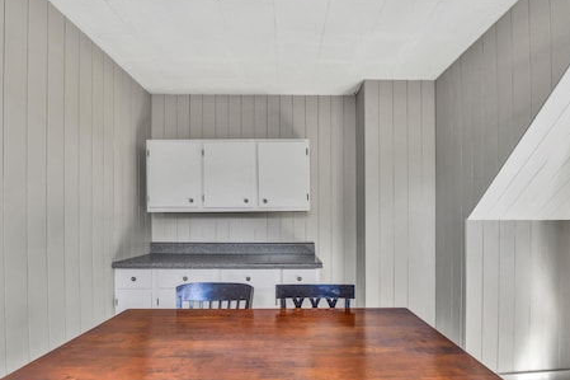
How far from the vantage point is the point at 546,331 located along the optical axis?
8.96 ft

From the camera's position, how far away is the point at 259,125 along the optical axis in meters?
3.79

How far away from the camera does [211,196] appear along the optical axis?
3438 mm

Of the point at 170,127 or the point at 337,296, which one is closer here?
the point at 337,296

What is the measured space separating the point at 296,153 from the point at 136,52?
1.51m

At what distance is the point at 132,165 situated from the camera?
3424 millimetres

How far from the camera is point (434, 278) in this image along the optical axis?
10.7 feet

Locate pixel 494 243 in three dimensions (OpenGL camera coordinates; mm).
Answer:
(1601, -411, -2758)

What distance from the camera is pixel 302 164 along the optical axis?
136 inches

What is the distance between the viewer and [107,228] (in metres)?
2.91

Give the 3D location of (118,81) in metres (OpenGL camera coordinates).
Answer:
(-1.36, 0.88, -3.14)

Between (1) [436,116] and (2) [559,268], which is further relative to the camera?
(1) [436,116]

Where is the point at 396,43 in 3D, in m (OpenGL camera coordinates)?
(0.80, 1.03, -2.67)

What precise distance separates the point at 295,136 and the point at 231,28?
58.3 inches

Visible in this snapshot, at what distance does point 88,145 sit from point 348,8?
6.41ft

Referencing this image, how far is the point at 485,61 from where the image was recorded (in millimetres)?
2511

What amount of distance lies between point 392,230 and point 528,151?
1330 millimetres

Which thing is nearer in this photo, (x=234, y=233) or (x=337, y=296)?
(x=337, y=296)

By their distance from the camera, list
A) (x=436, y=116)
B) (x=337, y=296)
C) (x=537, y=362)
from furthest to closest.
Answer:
(x=436, y=116), (x=537, y=362), (x=337, y=296)

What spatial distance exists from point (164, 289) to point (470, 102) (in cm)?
278

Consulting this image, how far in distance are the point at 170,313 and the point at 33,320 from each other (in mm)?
833

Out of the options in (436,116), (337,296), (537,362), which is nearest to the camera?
(337,296)

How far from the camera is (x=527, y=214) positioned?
8.73 ft
